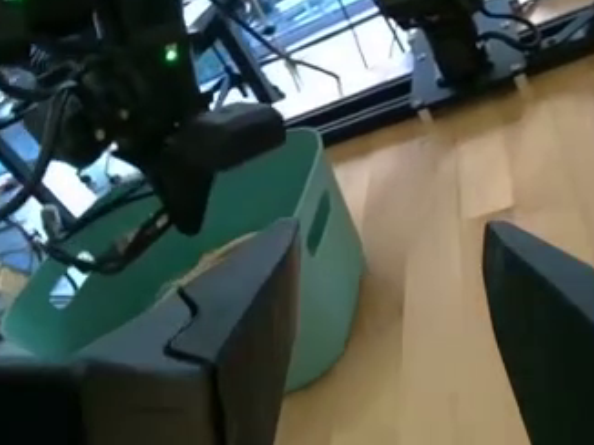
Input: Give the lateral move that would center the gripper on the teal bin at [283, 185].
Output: 5.9 cm left
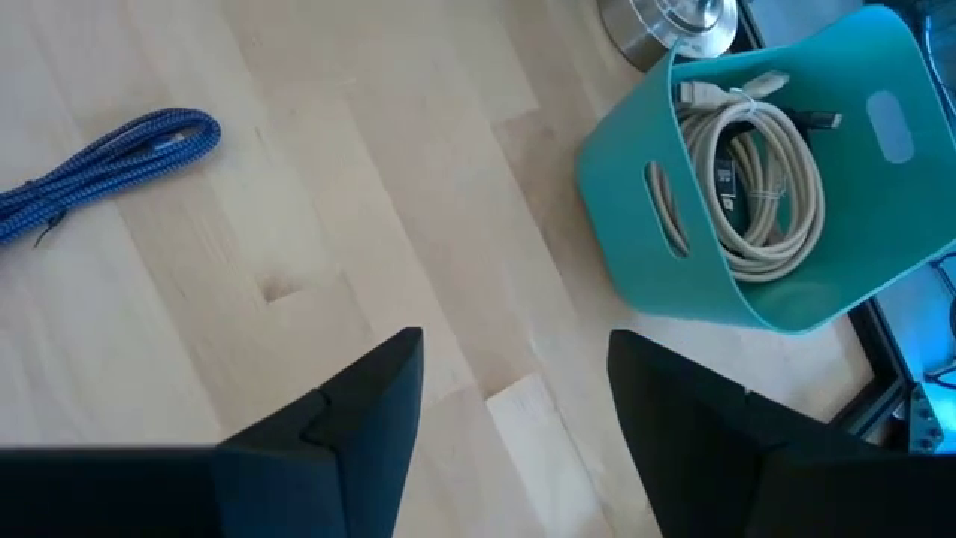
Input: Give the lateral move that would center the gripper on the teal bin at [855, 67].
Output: 29.6 cm right
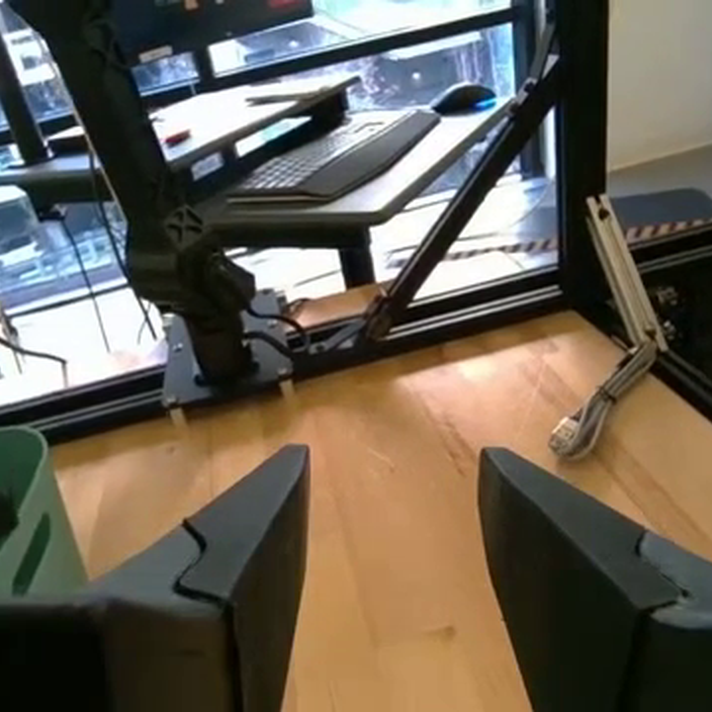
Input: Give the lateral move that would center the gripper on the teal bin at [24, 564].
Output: 17.8 cm left
